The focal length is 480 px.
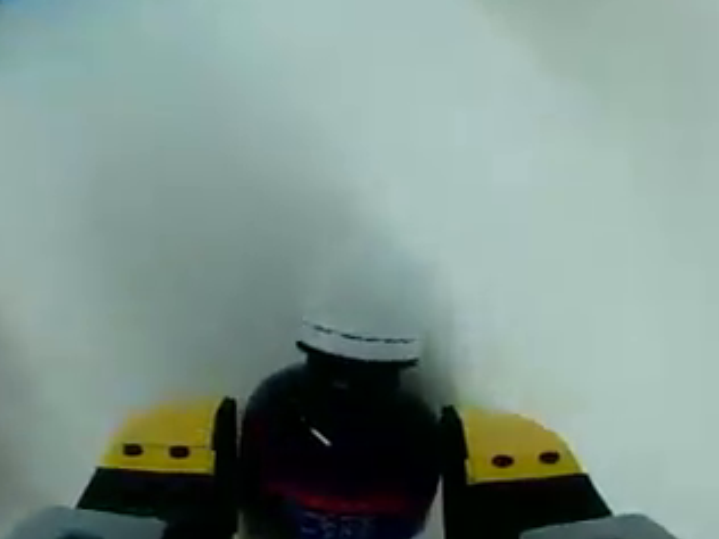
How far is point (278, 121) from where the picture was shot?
0.136 metres

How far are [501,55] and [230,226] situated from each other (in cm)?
9.5

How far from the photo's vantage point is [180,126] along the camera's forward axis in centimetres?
14.0

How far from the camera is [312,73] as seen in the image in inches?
5.27

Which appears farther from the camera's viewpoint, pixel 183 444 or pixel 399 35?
pixel 399 35

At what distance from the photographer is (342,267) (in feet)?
0.440

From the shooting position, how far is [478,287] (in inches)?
5.09

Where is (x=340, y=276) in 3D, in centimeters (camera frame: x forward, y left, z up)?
(13.4, 0.5, -0.2)

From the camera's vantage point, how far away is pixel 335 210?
0.134 meters

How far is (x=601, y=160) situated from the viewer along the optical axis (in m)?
0.123

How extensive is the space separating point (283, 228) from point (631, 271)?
0.101 metres

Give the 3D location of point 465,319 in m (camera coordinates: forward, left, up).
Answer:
(0.130, -0.029, -0.014)

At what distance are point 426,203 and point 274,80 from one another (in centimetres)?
5.9

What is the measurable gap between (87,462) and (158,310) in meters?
0.072

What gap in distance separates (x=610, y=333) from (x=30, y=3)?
0.835 feet

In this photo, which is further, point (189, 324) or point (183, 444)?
point (189, 324)

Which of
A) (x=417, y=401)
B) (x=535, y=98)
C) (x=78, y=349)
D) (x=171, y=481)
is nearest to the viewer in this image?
(x=171, y=481)

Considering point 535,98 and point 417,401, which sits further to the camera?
point 535,98

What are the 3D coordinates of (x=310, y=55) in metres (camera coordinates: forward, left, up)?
(0.134, 0.015, 0.064)

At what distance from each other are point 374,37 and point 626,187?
8.8cm

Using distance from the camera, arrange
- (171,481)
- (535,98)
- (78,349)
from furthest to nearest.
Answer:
(78,349), (535,98), (171,481)

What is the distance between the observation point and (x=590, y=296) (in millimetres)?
125

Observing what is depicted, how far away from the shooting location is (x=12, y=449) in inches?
6.11
